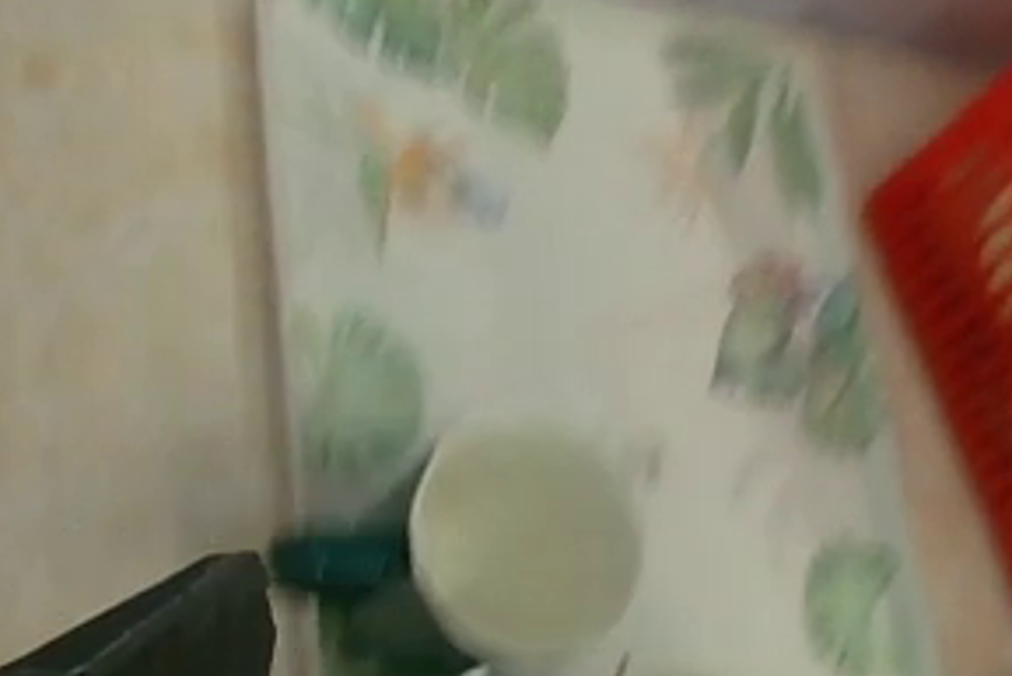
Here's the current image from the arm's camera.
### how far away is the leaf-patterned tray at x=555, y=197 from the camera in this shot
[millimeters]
The depth of the leaf-patterned tray at x=555, y=197 is 632 millimeters.

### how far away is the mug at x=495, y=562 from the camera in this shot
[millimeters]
The depth of the mug at x=495, y=562 is 436 millimeters.

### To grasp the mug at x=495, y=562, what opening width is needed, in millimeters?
To grasp the mug at x=495, y=562, the gripper must open about 72 millimeters.

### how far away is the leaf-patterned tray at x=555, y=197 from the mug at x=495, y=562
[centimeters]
Measured point to point, the mug at x=495, y=562 and the leaf-patterned tray at x=555, y=197 are 24.6 centimeters apart.

